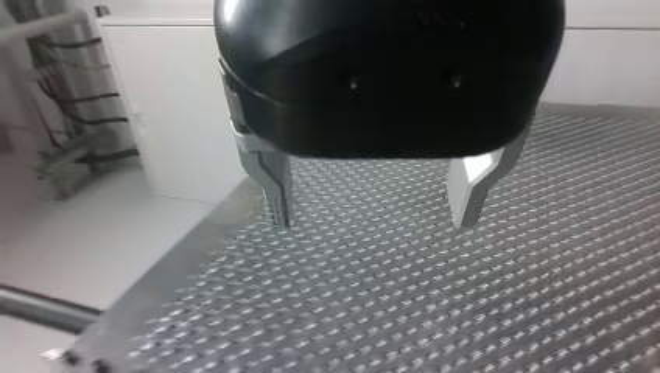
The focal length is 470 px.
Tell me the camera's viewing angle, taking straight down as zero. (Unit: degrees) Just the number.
61

